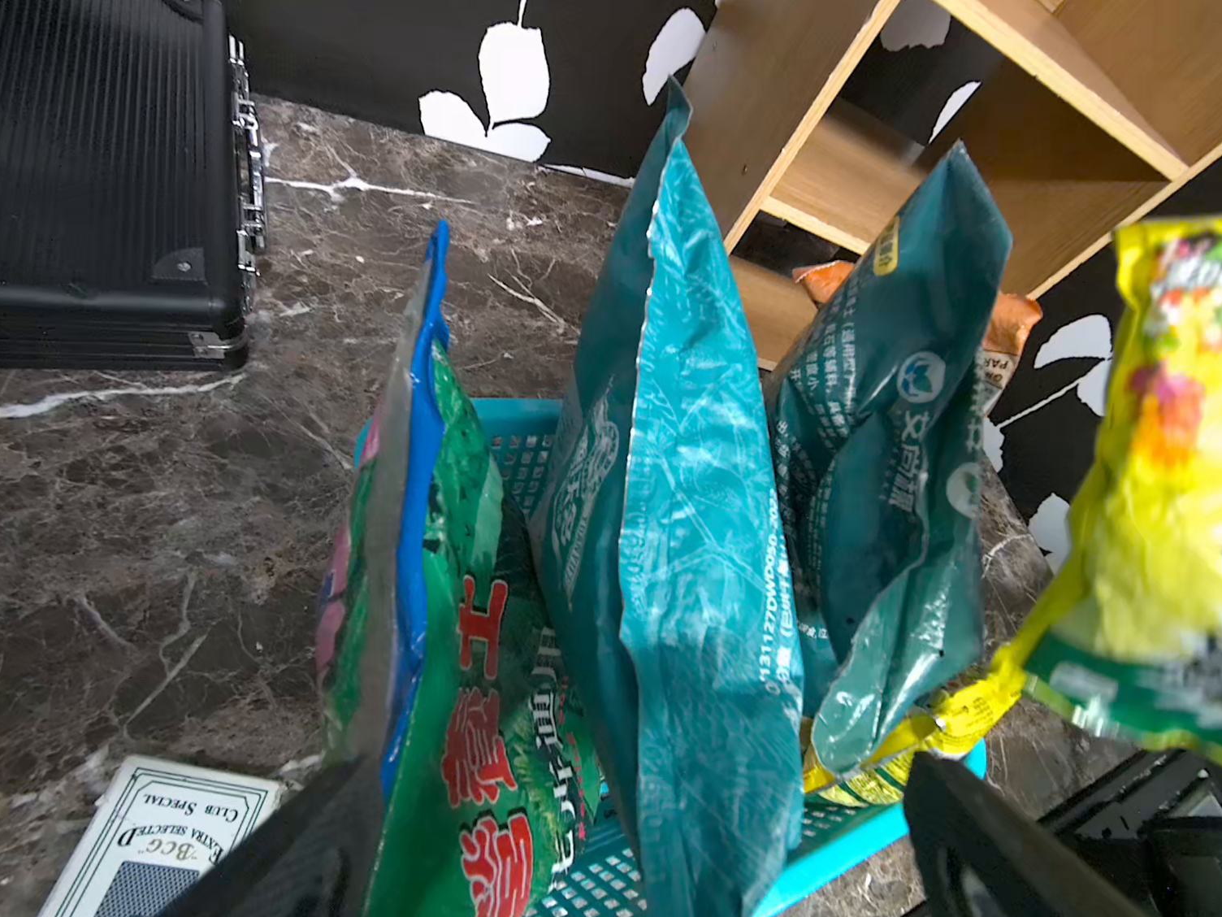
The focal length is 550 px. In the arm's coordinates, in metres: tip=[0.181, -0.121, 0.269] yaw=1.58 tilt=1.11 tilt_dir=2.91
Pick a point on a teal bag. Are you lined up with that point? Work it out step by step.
Teal bag: at (873, 388)
Going straight down, the gripper lands at: (517, 815)
Offset right in the picture ≈ 0.104 m
Offset up in the picture ≈ 0.133 m
Picture right, in the arm's axes = (cos(yaw), sin(yaw)) = (cos(1.58), sin(1.58)) = (-0.009, 1.000)
Picture up, in the arm's axes = (-sin(yaw), cos(yaw)) = (-1.000, -0.009)
Move = offset right × picture right + offset up × picture up = 0.104 × (-0.009, 1.000) + 0.133 × (-1.000, -0.009) = (-0.134, 0.103) m
New position = tip + move = (0.181, -0.121) + (-0.134, 0.103) = (0.047, -0.018) m
Distance to move = √((-0.134)² + 0.103²) = 0.169 m
Lined up (within 0.02 m)? 0.169 ≥ 0.02, so no
